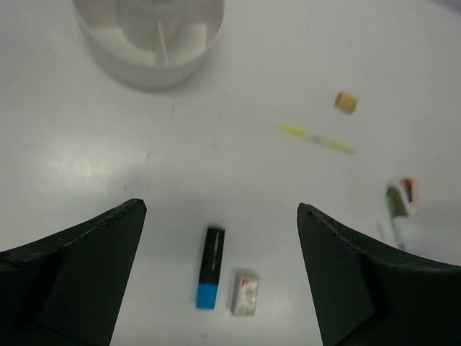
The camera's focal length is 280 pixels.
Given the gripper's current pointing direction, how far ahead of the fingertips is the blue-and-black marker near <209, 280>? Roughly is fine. About 44 millimeters.
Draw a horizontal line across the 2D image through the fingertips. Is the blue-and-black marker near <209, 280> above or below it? Below.
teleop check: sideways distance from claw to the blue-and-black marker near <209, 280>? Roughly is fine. 22 millimeters left.
